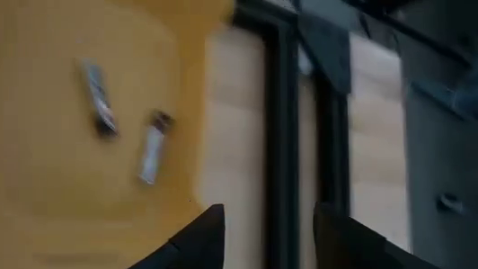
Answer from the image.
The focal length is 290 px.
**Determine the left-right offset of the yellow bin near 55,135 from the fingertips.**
Maybe 108 mm to the left.

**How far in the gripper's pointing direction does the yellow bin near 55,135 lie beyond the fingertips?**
I'd say 56 mm.

